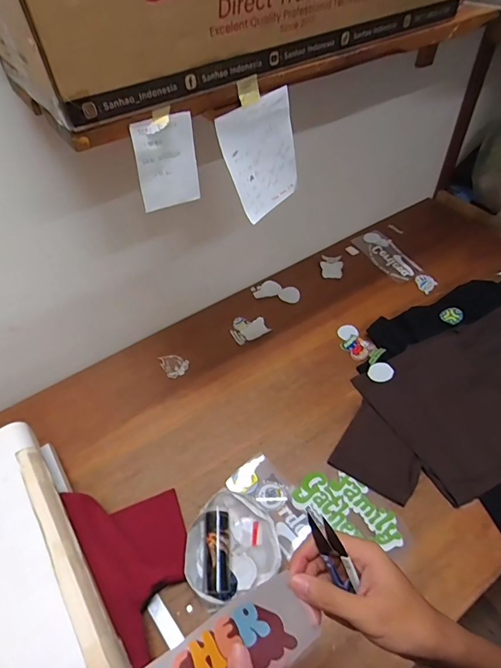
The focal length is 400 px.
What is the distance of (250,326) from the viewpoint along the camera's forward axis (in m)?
1.12

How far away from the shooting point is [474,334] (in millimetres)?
1019

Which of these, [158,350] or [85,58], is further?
[158,350]

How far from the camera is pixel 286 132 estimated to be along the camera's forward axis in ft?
1.90

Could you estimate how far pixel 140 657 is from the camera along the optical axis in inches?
23.54

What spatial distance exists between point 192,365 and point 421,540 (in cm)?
64.8

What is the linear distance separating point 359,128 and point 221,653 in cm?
152.9

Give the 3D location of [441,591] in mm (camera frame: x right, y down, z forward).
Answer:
(345, 467, 710)

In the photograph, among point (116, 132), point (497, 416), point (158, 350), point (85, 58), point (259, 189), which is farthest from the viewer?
point (158, 350)

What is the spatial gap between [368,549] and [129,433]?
2.398ft

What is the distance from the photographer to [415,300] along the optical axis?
3.828 feet

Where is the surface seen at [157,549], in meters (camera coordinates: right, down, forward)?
(-0.177, 0.409, 0.748)

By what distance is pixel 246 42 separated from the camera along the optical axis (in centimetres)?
47.7

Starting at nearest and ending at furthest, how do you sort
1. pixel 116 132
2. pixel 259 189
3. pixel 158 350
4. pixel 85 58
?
pixel 85 58, pixel 116 132, pixel 259 189, pixel 158 350

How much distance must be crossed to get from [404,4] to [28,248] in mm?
940

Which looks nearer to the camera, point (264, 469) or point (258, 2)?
point (258, 2)

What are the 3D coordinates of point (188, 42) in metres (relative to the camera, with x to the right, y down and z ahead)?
(-0.066, -0.310, 0.439)

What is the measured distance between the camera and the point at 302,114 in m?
1.42

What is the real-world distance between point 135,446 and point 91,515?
0.19 metres

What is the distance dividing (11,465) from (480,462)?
0.92 metres

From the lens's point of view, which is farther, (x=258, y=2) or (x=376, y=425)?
(x=376, y=425)

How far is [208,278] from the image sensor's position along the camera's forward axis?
1.18 meters

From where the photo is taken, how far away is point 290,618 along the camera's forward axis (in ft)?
1.02
